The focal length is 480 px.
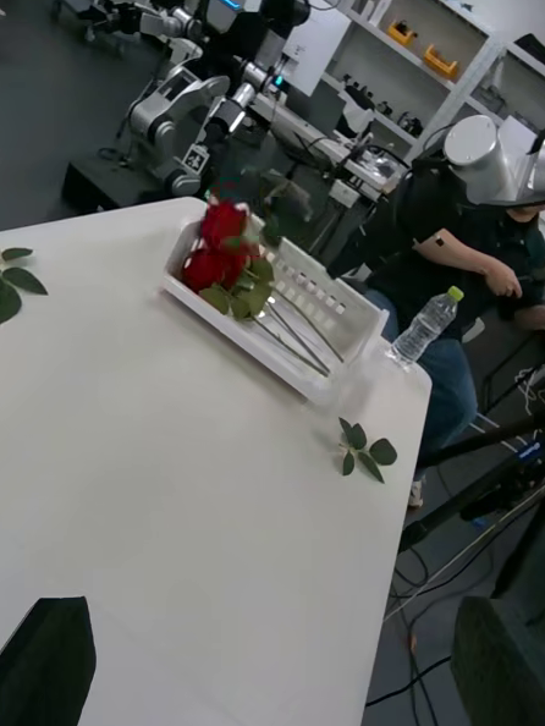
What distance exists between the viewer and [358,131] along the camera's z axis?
3507 mm

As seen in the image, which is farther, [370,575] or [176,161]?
[176,161]

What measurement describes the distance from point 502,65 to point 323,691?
5.370 meters

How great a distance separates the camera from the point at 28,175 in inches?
92.61

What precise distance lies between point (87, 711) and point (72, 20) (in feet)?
19.348

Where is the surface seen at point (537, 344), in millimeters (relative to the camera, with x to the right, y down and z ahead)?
(2512, -180, 4512)

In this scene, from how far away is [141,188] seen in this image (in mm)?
2414

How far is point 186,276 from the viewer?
2.652ft

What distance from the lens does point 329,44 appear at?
2.637 m

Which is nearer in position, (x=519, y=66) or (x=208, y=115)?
(x=208, y=115)

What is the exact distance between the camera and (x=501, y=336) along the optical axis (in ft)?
14.075

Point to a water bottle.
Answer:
(423, 328)

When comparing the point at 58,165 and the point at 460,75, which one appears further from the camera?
the point at 460,75

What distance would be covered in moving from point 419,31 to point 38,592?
18.880ft

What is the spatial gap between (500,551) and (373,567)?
1862 mm

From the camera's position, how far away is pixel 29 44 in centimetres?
366.1

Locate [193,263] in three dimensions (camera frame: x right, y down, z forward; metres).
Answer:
(-0.131, -0.165, 0.800)

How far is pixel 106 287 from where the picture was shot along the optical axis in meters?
0.738
